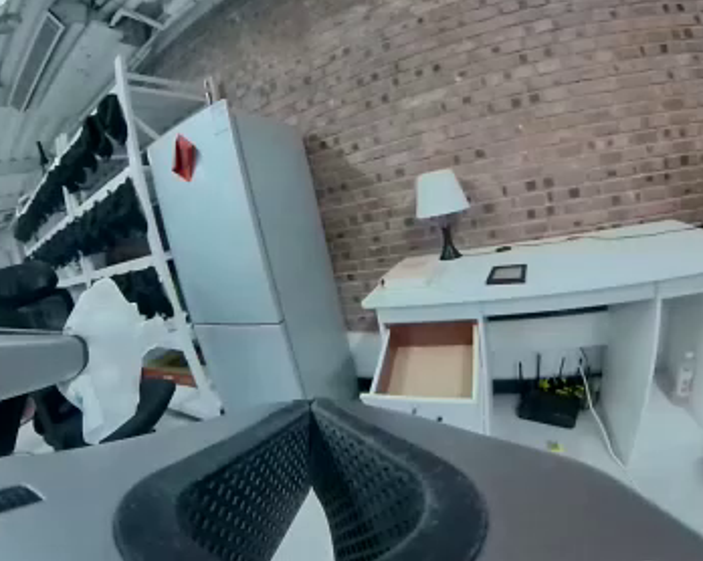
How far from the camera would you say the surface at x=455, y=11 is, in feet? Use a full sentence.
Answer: The surface at x=455, y=11 sits 3.4 feet from the camera.
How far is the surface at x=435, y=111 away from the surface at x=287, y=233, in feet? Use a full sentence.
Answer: The surface at x=435, y=111 and the surface at x=287, y=233 sit about 2.8 feet from each other.
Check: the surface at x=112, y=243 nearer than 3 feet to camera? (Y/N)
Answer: N
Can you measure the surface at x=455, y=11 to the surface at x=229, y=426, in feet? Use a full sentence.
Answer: The direct distance between the surface at x=455, y=11 and the surface at x=229, y=426 works out to 5.3 feet.
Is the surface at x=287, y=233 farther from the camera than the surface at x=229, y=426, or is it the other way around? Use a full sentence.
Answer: Of the two, the surface at x=287, y=233 and the surface at x=229, y=426, the farther is the surface at x=287, y=233.
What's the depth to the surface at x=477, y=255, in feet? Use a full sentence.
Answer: Measured from the camera, the surface at x=477, y=255 is 4.0 feet away.
